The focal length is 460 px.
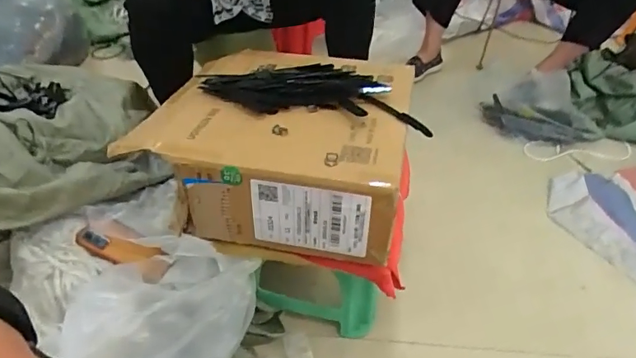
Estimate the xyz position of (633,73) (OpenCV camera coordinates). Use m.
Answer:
(1.060, -0.352, 1.534)

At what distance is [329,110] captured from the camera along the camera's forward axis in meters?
0.677

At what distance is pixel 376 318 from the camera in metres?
0.822

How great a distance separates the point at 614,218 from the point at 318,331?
0.741 metres

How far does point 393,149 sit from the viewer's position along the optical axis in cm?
57.8

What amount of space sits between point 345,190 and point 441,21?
1184mm

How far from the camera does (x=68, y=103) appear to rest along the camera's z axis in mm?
1001

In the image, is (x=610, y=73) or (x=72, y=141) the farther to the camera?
(x=610, y=73)

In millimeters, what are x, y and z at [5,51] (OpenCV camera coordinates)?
(-941, -383, 1377)

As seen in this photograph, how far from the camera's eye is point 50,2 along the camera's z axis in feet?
5.059

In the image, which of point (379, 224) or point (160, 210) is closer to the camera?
point (379, 224)

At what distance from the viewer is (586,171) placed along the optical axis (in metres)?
1.155

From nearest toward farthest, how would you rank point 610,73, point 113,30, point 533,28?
point 610,73
point 113,30
point 533,28

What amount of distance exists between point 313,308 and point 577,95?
116.3 centimetres

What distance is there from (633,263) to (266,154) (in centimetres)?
84.5

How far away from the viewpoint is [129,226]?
809mm

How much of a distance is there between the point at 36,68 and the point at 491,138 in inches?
47.64

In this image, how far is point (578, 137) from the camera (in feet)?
4.199

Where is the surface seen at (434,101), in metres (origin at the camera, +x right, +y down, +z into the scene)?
(0.372, -0.246, 1.460)

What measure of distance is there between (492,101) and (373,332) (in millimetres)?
906

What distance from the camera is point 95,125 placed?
98.9cm

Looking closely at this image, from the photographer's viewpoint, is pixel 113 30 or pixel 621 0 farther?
pixel 113 30

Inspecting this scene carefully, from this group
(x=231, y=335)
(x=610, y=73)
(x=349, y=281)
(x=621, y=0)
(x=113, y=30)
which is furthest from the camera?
(x=113, y=30)
